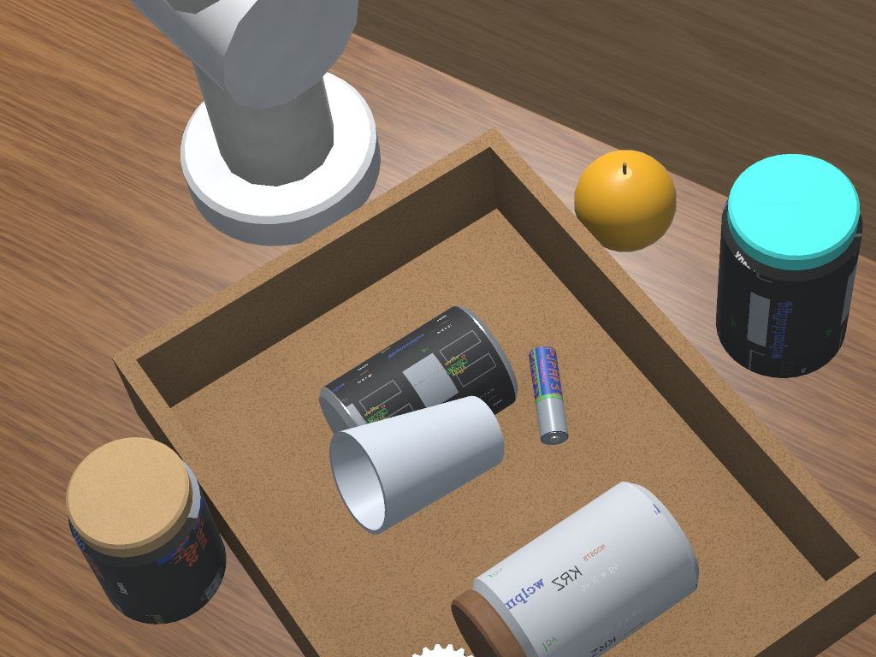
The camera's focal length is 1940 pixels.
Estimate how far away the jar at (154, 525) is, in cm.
114.6
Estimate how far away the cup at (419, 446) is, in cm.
119.1
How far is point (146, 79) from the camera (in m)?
1.462
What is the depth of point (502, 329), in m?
1.314
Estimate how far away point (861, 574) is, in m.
1.120
